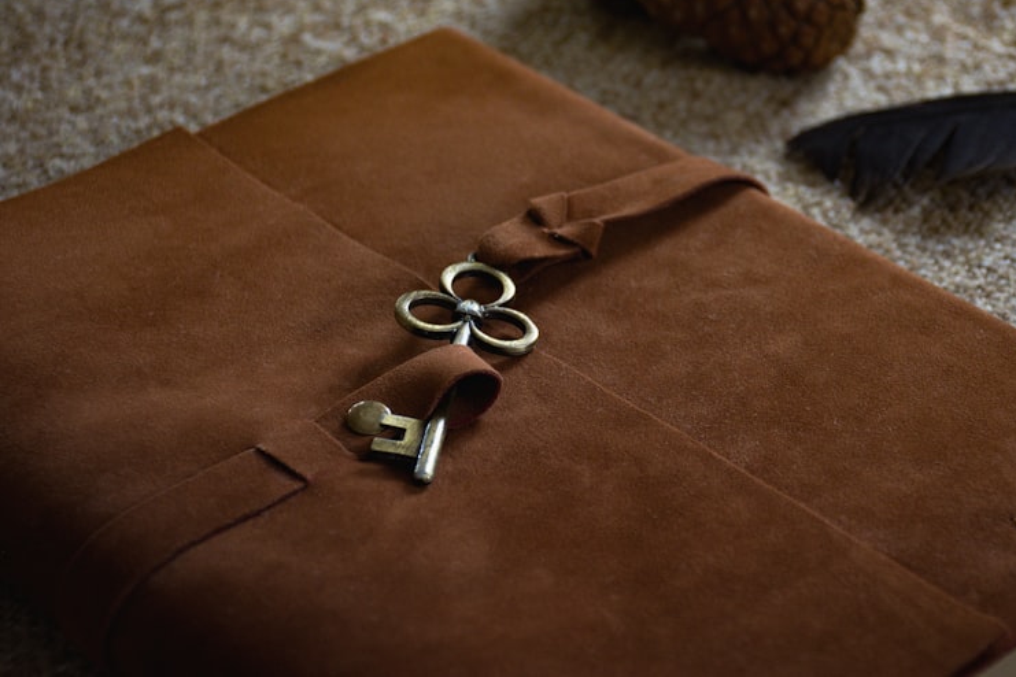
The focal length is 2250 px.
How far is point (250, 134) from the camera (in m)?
0.605
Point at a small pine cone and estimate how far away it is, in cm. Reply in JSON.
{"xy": [758, 0], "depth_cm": 69.6}
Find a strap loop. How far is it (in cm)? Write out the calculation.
Location: (597, 211)
Endpoints: (479, 258), (750, 176)
Size in the image = sqrt((750 - 479)**2 + (258 - 176)**2) = 283 px
Actual size ~ 7.1 cm
Depth = focal length * actual size / size in the image = 2250 * 7.1 / 283 = 56.4 cm
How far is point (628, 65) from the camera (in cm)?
72.5
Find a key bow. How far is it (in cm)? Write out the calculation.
Location: (469, 311)
Endpoints: (396, 299), (536, 325)
Size in the image = sqrt((536 - 396)**2 + (325 - 299)**2) = 142 px
Actual size ~ 3.3 cm
Depth = focal length * actual size / size in the image = 2250 * 3.3 / 142 = 52.3 cm
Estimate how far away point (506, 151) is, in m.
0.601
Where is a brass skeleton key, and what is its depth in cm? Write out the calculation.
Location: (457, 333)
Endpoints: (388, 454), (498, 270)
Size in the image = sqrt((498 - 388)**2 + (454 - 270)**2) = 214 px
Actual size ~ 4.9 cm
Depth = focal length * actual size / size in the image = 2250 * 4.9 / 214 = 51.5 cm
